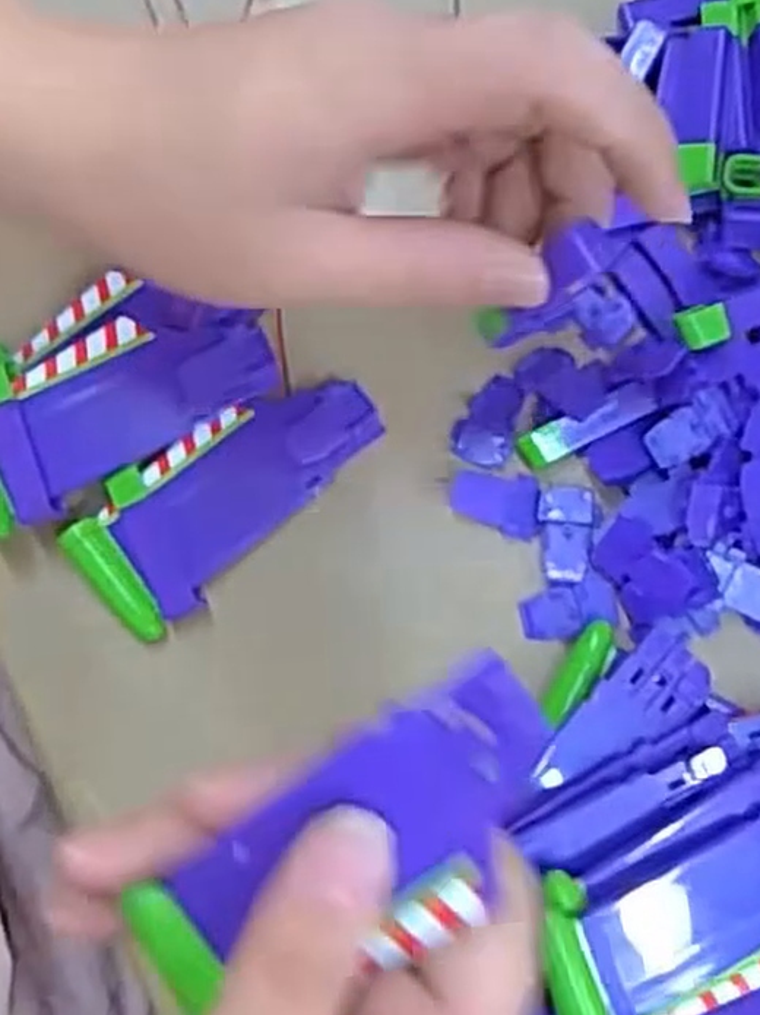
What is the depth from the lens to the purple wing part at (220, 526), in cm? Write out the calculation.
Edge pixels: (111, 614), (354, 382)
Actual size across the line of sight ≈ 9.4 cm
Size in pixels = √((354 - 111)² + (614 - 382)²) = 336 px
Focal length ≈ 1100 px
Depth = focal length × actual size / size in pixels = 1100 × 9.4 / 336 = 30.8 cm
